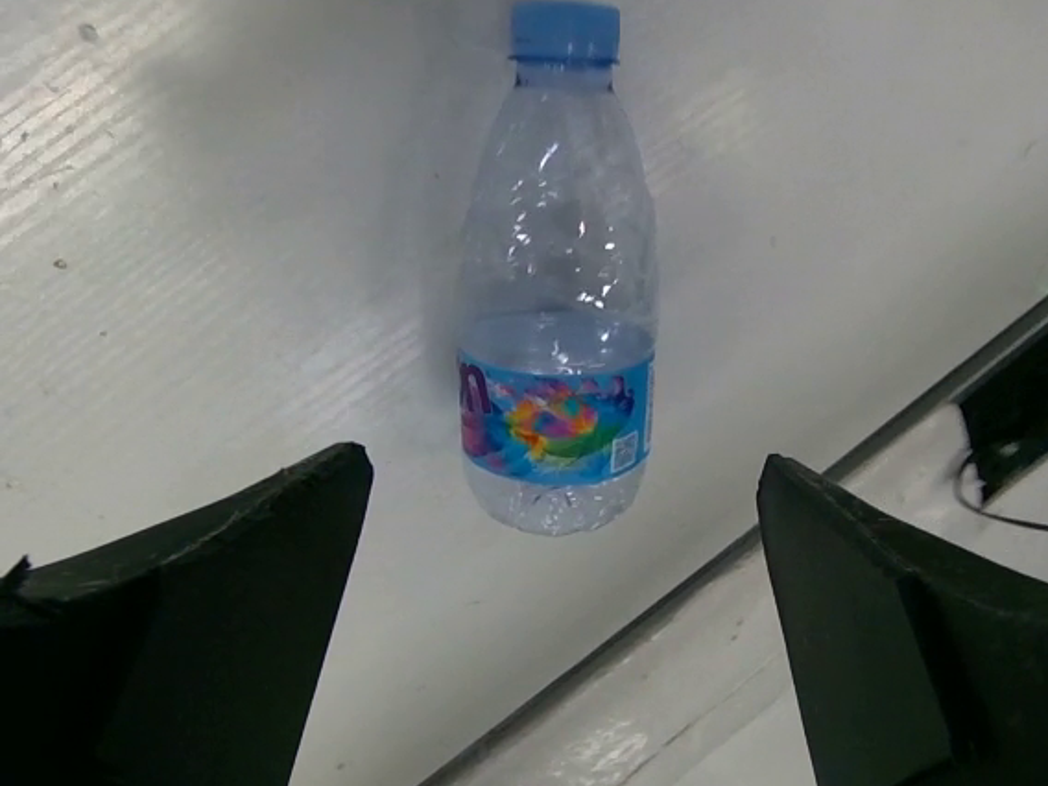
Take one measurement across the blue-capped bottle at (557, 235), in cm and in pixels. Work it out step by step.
Actual span ~ 16.0 cm
Opposite edges: (557, 0), (557, 534)
Span in pixels = 534 - 0 = 534 px
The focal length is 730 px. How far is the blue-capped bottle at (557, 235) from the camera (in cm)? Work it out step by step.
Distance from the camera = focal length * actual span / span in pixels = 730 * 16.0 / 534 = 21.9 cm
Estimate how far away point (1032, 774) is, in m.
0.061
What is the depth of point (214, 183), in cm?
20.7
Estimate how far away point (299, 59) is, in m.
0.202
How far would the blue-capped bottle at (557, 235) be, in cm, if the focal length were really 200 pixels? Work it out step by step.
Distance from the camera = focal length * actual span / span in pixels = 200 * 16.0 / 534 = 6.0 cm
